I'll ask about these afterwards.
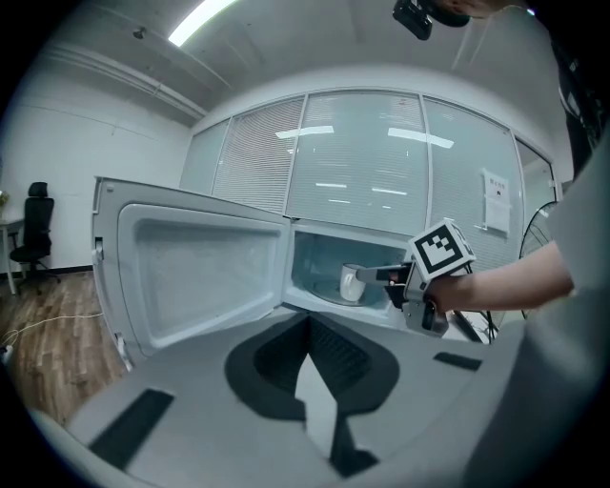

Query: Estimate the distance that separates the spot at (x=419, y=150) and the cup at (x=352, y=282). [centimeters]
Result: Approximately 117.3 cm.
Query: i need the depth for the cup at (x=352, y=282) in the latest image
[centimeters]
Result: Approximately 36.1 cm.
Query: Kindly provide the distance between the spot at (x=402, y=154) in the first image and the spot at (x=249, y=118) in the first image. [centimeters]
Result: Approximately 168.2 cm.
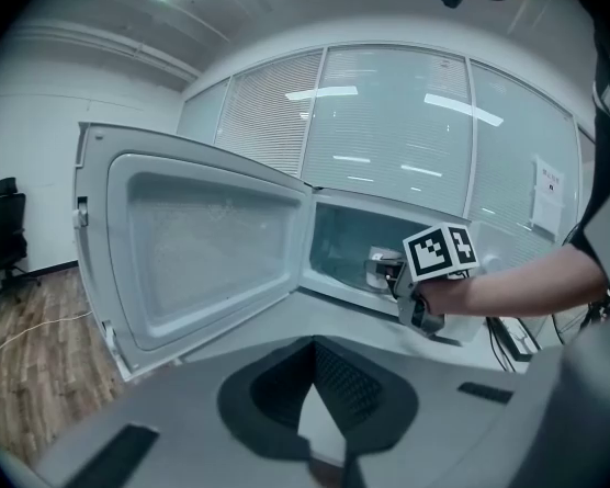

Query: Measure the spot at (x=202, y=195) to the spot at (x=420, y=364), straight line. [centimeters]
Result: Approximately 39.4 cm.
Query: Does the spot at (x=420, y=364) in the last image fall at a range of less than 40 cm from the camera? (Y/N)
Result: Y.
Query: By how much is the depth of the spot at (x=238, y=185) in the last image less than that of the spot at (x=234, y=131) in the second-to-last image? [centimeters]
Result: 121.6 cm.
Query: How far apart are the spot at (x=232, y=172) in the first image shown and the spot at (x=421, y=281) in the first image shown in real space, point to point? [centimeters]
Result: Approximately 176.0 cm.
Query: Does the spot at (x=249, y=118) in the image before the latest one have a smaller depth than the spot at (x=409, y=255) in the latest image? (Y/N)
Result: N.
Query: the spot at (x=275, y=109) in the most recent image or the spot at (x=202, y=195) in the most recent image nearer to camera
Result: The spot at (x=202, y=195) in the most recent image.
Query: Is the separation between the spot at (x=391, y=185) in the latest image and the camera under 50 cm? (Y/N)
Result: N.
